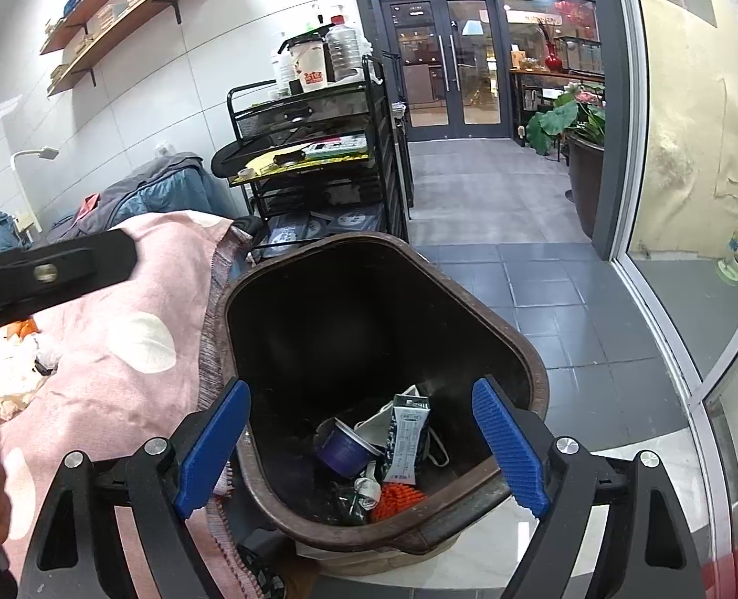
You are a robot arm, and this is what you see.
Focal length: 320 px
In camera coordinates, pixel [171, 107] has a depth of 1.06 metres.
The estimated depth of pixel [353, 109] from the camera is 0.62 metres.
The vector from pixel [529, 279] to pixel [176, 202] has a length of 1.44 metres.
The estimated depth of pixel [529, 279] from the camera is 1.27 metres.
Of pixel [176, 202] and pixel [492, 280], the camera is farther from pixel [492, 280].
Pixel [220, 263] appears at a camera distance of 0.43 metres.
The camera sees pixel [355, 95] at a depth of 0.60 metres.
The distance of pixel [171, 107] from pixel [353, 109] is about 1.06 metres.
